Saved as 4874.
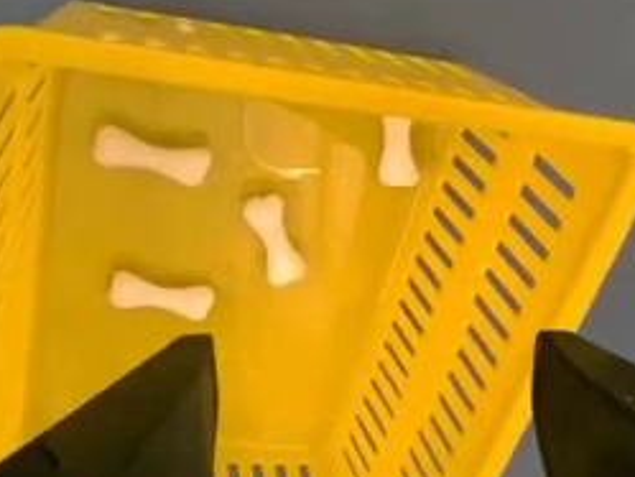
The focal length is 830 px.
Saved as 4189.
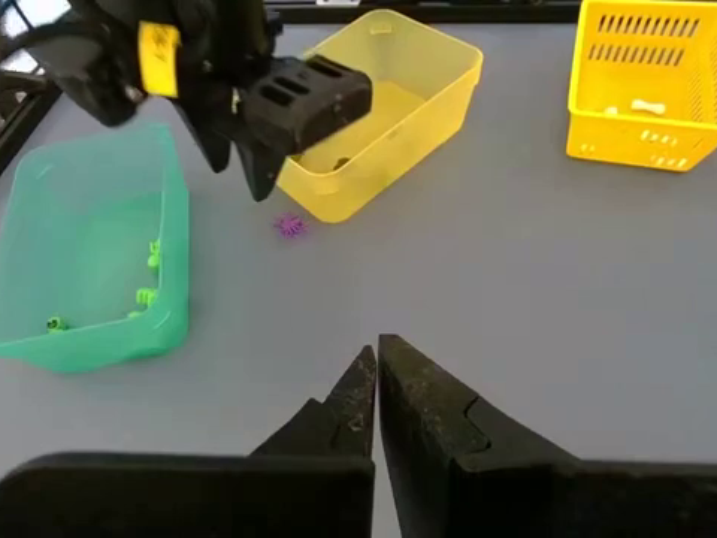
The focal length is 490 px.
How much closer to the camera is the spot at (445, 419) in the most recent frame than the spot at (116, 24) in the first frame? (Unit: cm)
7.5 cm
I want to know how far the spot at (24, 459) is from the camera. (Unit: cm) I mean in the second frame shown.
30.7 cm
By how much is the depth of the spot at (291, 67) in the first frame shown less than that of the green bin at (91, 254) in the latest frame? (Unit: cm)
26.7 cm
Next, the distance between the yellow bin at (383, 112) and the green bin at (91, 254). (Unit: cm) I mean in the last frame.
29.4 cm
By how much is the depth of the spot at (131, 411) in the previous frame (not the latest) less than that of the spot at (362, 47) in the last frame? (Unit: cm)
37.7 cm
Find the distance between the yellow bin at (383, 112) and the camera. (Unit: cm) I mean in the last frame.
46.5 cm
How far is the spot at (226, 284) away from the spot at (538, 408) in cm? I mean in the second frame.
23.7 cm
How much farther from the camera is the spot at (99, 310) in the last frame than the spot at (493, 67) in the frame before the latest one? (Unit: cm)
17.6 cm
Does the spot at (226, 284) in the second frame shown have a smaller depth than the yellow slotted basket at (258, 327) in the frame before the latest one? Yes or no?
no
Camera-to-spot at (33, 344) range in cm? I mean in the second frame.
28.6 cm
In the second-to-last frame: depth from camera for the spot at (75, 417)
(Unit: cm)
7.9 cm
